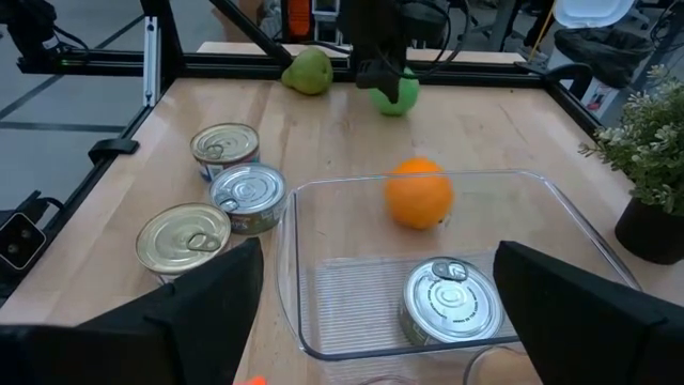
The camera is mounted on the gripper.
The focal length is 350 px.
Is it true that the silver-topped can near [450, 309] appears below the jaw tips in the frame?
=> Yes.
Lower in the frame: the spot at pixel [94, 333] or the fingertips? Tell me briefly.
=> The spot at pixel [94, 333] is lower in the frame.
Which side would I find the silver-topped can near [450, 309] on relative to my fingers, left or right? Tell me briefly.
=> The answer is right.
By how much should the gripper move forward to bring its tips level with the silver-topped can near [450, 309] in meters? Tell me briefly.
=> 0.136 m along the approach axis.
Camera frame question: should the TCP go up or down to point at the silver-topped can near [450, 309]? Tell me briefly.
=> Camera frame says down.
